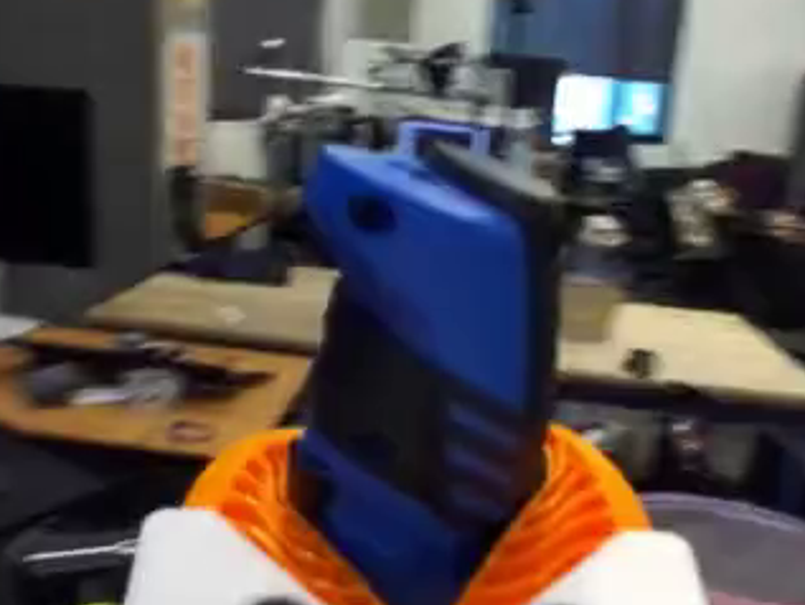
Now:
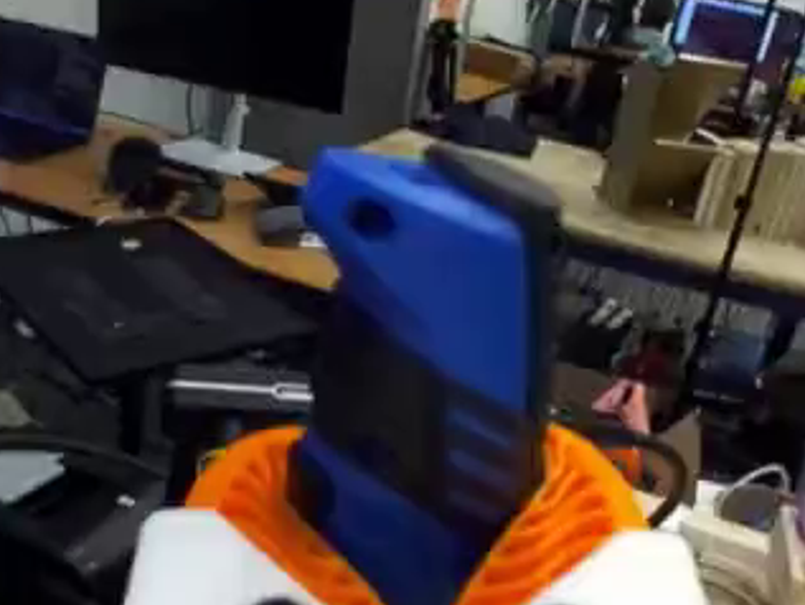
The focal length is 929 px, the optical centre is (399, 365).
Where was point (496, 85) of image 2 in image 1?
[243, 219]
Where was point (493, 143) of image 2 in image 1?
[251, 275]
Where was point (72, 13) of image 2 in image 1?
out of view
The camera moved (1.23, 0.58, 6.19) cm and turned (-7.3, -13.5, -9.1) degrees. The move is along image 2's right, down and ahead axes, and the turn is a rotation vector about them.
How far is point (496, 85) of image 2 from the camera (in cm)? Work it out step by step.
Match in image 1: (243, 219)
Lens distortion: small
With the camera's turn undone = (243, 219) rotated by (7.3, 13.5, 9.1) degrees = (497, 90)
Parallax in y = 90 - 85 = 5 px, too small to triangulate
Depth by eye ≈ 348.3 cm
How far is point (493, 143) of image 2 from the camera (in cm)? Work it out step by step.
Match in image 1: (251, 275)
Lens distortion: small
With the camera's turn undone = (251, 275) rotated by (7.3, 13.5, 9.1) degrees = (496, 149)
Parallax in y = 149 - 143 = 6 px, too small to triangulate
Depth by eye ≈ 256.4 cm
